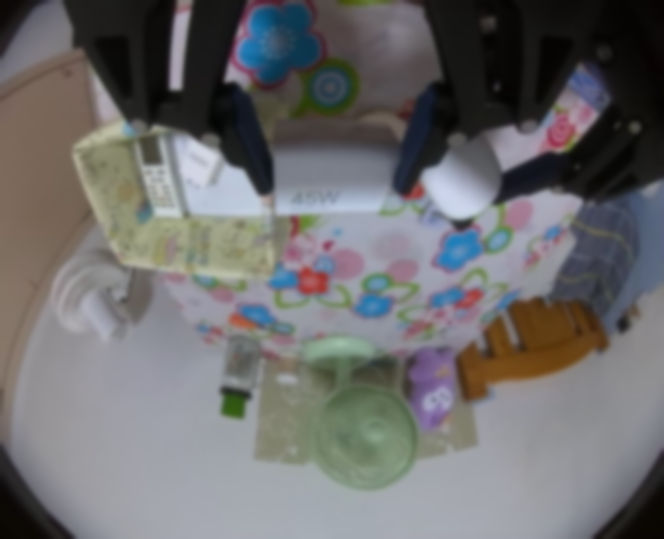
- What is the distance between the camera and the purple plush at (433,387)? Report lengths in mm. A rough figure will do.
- 524 millimeters
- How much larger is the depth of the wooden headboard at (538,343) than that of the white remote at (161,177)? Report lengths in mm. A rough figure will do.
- 448 millimeters
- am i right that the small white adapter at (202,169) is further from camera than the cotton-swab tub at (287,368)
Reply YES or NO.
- NO
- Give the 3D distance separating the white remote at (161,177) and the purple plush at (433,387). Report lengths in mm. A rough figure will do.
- 660 millimeters
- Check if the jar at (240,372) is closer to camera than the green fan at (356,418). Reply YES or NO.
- NO
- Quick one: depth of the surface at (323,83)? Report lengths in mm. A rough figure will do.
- 195 millimeters
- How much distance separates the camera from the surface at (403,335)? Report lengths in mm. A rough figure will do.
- 530 millimeters
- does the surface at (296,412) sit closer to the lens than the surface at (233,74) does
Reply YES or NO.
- NO
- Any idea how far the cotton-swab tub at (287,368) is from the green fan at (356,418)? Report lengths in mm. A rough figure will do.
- 237 millimeters
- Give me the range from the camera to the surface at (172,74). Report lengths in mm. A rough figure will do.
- 169 millimeters
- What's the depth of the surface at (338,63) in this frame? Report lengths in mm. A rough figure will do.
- 181 millimeters
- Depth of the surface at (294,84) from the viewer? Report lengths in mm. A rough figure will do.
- 195 millimeters
